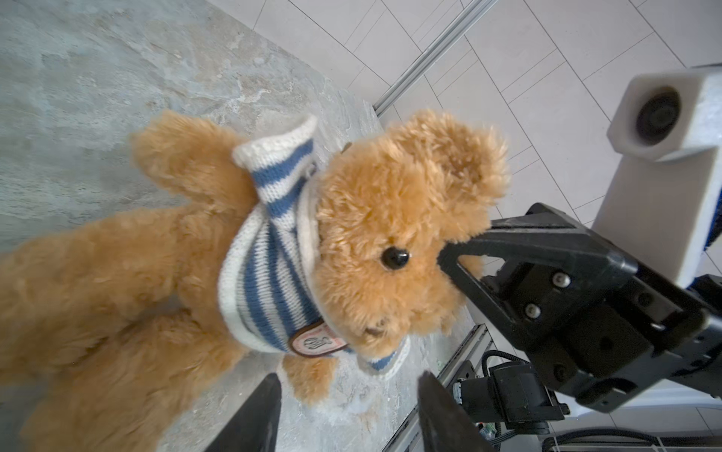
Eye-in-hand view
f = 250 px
Depth to pixel (609, 103), please. (Unit: cm) Return JSON. Answer: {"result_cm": 54.9}
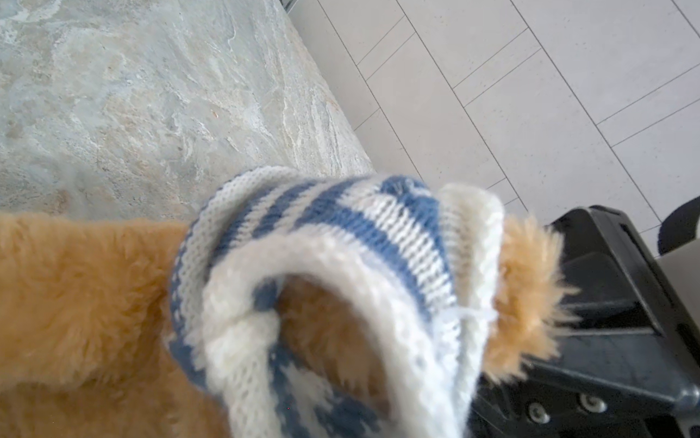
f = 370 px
Depth to pixel (277, 63), please. (Unit: cm) Return JSON. Answer: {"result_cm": 62.7}
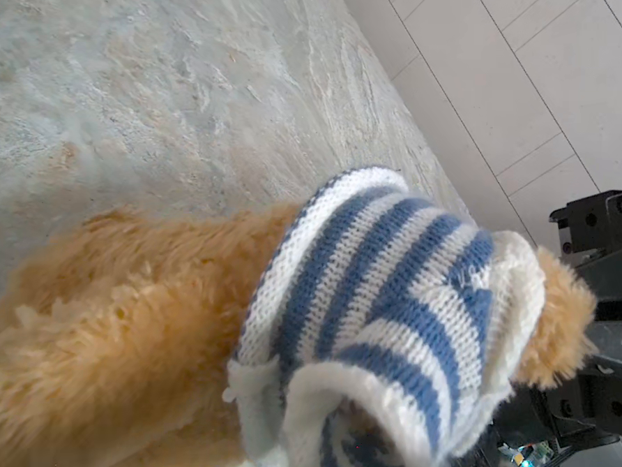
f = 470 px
Depth to pixel (165, 31), please. (Unit: cm) Return JSON. Answer: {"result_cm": 45.9}
